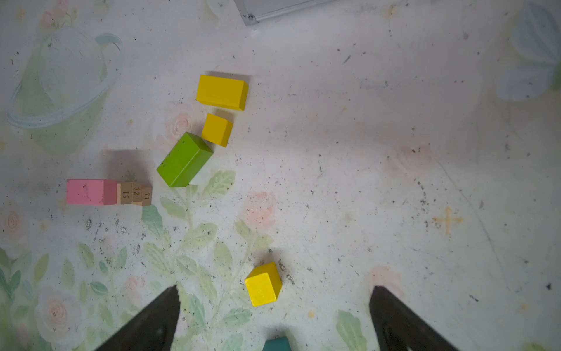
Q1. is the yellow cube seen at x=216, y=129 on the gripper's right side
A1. Nope.

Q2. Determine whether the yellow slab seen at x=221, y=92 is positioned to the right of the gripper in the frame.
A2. Nope.

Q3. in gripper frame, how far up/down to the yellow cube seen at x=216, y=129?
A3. Up: 0.037m.

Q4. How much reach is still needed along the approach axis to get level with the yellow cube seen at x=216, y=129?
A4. About 0.182m.

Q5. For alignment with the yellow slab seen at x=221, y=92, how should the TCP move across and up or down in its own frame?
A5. Left: 0.062m, up: 0.075m.

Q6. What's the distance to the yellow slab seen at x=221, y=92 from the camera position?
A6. About 0.237m.

